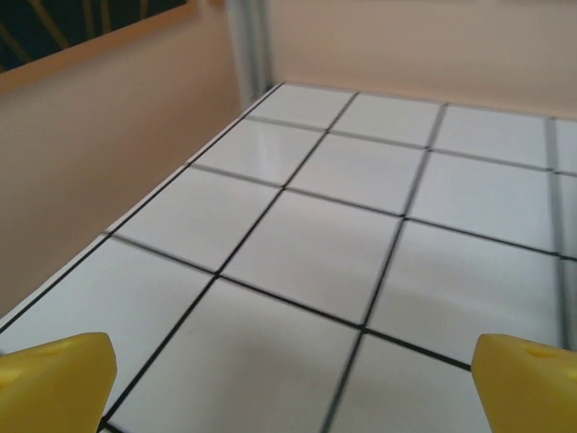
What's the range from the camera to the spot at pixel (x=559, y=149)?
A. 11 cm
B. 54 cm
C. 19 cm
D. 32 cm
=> D.
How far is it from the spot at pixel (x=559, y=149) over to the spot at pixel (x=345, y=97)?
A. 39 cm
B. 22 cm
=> B.
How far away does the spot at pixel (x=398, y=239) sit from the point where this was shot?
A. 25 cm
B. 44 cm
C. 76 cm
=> A.
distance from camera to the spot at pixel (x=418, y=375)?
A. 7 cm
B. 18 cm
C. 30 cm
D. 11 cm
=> B.
